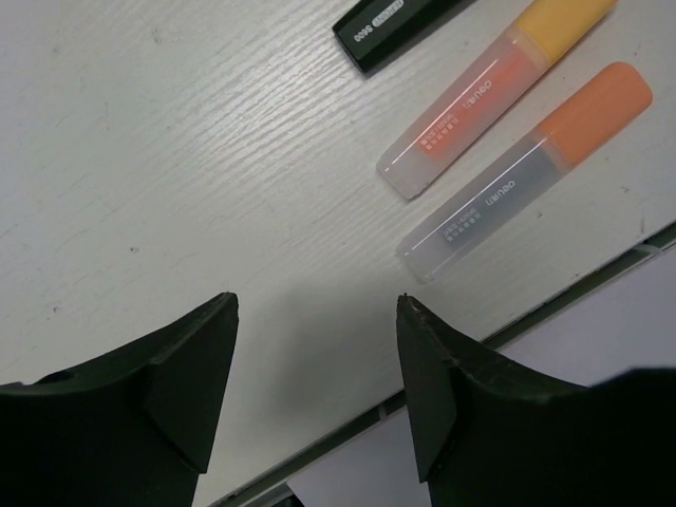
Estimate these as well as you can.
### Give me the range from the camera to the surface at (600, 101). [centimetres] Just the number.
16.3

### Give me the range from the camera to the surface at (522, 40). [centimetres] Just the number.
16.1

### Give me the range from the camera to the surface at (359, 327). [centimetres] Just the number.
20.2

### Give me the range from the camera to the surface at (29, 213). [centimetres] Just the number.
20.2

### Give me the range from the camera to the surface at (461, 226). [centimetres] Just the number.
18.0

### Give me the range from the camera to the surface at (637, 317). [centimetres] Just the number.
19.1

